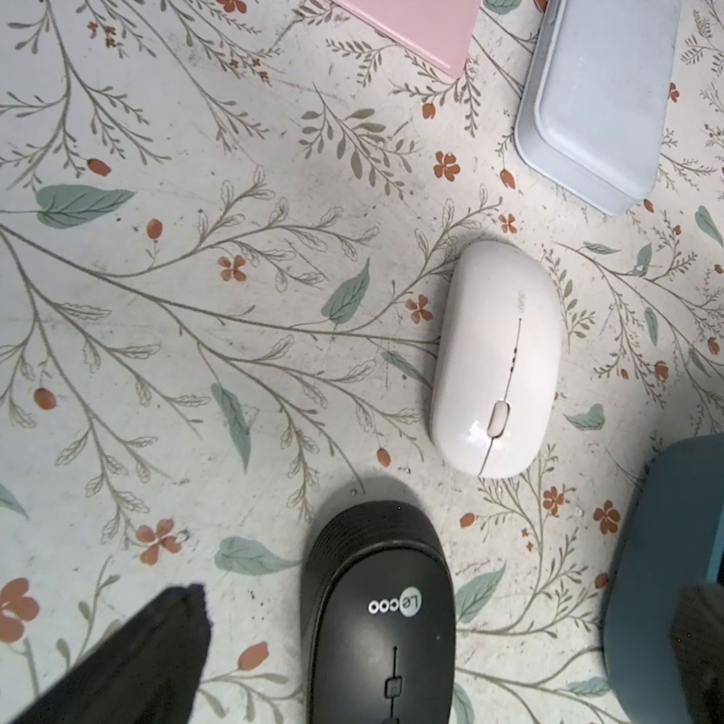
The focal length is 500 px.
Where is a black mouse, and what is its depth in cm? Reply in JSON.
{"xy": [377, 589], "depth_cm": 18.2}
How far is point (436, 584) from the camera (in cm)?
19.3
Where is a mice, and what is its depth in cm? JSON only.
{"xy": [501, 336], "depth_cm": 22.8}
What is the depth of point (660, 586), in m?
0.221
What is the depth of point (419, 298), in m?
0.249
